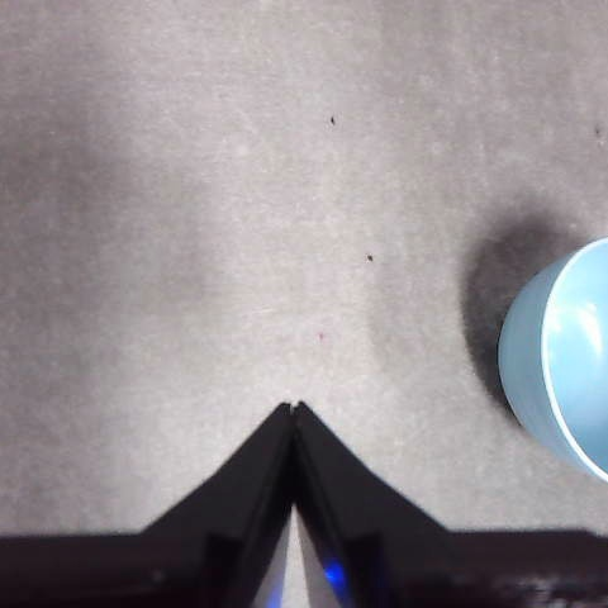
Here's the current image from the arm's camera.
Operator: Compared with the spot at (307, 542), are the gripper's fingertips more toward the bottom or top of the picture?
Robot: Top.
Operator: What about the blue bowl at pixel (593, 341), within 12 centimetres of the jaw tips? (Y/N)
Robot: N.
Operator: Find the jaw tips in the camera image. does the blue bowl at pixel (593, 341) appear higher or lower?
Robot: Higher.
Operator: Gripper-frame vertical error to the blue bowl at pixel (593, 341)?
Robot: Down 6.6 centimetres.
